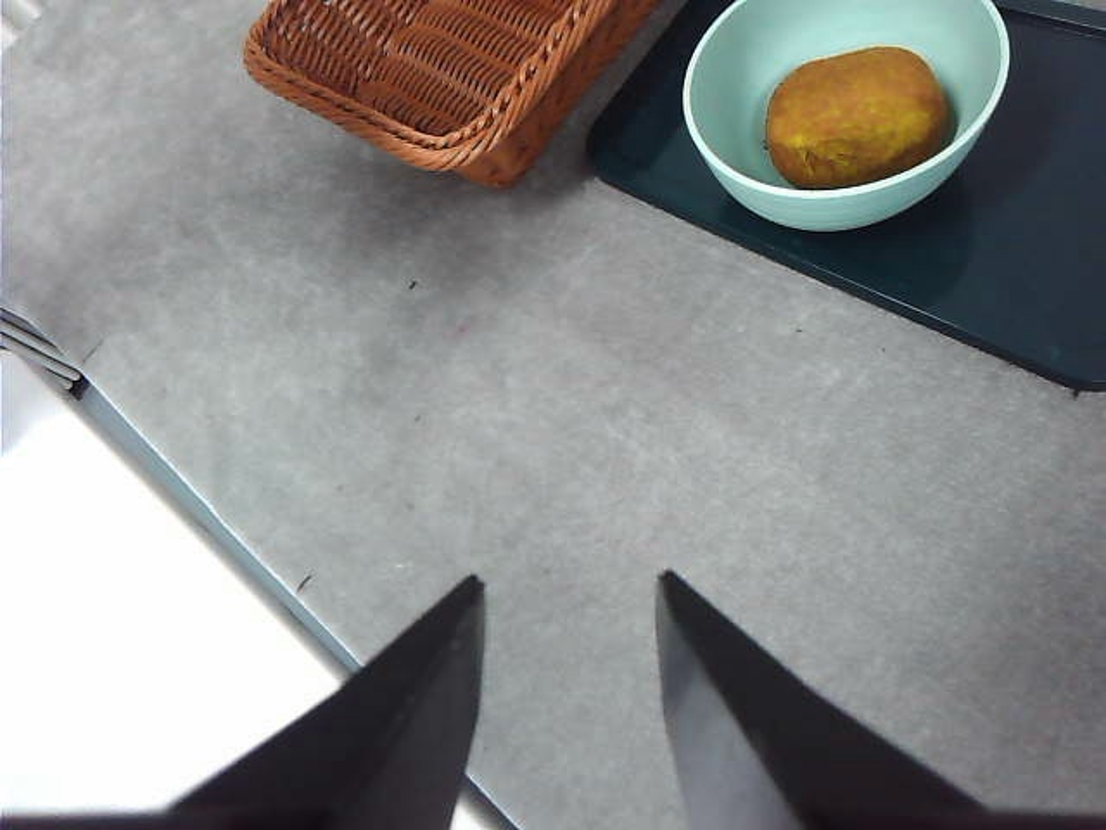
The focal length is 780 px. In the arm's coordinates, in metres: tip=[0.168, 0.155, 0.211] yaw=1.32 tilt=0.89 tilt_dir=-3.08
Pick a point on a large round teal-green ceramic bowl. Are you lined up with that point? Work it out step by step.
Large round teal-green ceramic bowl: pixel (733, 108)
Spot straight below the gripper: (748, 717)
Error right in the picture ≈ 0.022 m
Error up in the picture ≈ 0.251 m
Picture right, in the arm's axes = (cos(yaw), sin(yaw)) = (cos(1.32), sin(1.32)) = (0.248, 0.969)
Picture up, in the arm's axes = (-sin(yaw), cos(yaw)) = (-0.969, 0.248)
Move = error right × picture right + error up × picture up = 0.022 × (0.248, 0.969) + 0.251 × (-0.969, 0.248) = (-0.238, 0.084) m
New position = tip + move = (0.168, 0.155) + (-0.238, 0.084) = (-0.070, 0.239) m
Length of the move = √((-0.238)² + 0.084²) = 0.252 m
Lined up (within 0.02 m)? 0.252 ≥ 0.02, so no
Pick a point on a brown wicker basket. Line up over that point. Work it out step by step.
Brown wicker basket: pixel (441, 70)
Spot straight below the gripper: (748, 717)
Error right in the picture ≈ -0.138 m
Error up in the picture ≈ 0.349 m
Picture right, in the arm's axes = (cos(yaw), sin(yaw)) = (cos(1.32), sin(1.32)) = (0.248, 0.969)
Picture up, in the arm's axes = (-sin(yaw), cos(yaw)) = (-0.969, 0.248)
Move = error right × picture right + error up × picture up = -0.138 × (0.248, 0.969) + 0.349 × (-0.969, 0.248) = (-0.372, -0.047) m
New position = tip + move = (0.168, 0.155) + (-0.372, -0.047) = (-0.204, 0.108) m
Length of the move = √((-0.372)² + (-0.047)²) = 0.375 m
Lined up to begin with (within 0.02 m)? 0.375 ≥ 0.02, so no
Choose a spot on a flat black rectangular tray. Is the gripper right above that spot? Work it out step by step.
Flat black rectangular tray: pixel (1020, 260)
Spot straight below the gripper: (748, 717)
Error right in the picture ≈ 0.123 m
Error up in the picture ≈ 0.167 m
Picture right, in the arm's axes = (cos(yaw), sin(yaw)) = (cos(1.32), sin(1.32)) = (0.248, 0.969)
Picture up, in the arm's axes = (-sin(yaw), cos(yaw)) = (-0.969, 0.248)
Move = error right × picture right + error up × picture up = 0.123 × (0.248, 0.969) + 0.167 × (-0.969, 0.248) = (-0.131, 0.161) m
New position = tip + move = (0.168, 0.155) + (-0.131, 0.161) = (0.037, 0.316) m
Length of the move = √((-0.131)² + 0.161²) = 0.208 m
Lined up (within 0.02 m)? 0.208 ≥ 0.02, so no
